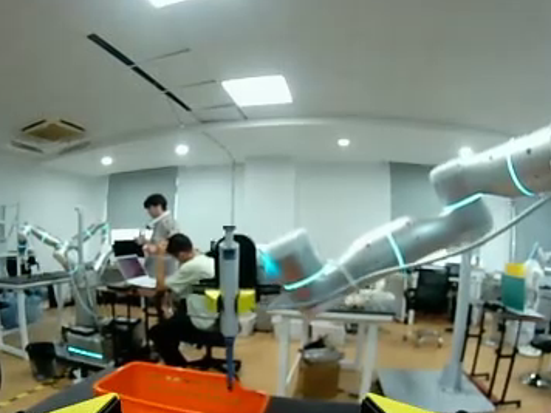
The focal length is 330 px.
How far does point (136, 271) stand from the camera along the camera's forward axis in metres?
2.632

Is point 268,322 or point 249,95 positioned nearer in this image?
point 249,95

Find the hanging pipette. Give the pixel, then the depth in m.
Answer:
(229,296), 0.404 m

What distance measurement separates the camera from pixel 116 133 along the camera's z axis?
161.70 inches

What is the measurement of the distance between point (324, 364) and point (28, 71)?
338.6 centimetres

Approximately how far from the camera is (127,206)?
5974mm

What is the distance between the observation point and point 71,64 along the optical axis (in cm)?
221.1

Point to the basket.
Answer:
(184,409)

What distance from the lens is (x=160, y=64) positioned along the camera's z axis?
253.7 cm

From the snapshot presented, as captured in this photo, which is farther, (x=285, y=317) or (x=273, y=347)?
(x=273, y=347)

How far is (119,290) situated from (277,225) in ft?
10.831

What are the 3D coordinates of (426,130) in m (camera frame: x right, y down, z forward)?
(1.868, -1.017, 3.738)

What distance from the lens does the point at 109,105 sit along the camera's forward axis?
3210 mm

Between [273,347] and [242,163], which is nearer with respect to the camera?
[273,347]

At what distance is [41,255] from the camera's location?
426.8 centimetres

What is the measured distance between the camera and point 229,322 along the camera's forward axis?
40.6 cm

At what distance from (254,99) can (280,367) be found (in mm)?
2622

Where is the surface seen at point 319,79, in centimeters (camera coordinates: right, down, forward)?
(43.9, -123.5, 299.3)

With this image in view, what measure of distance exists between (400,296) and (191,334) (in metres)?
3.195
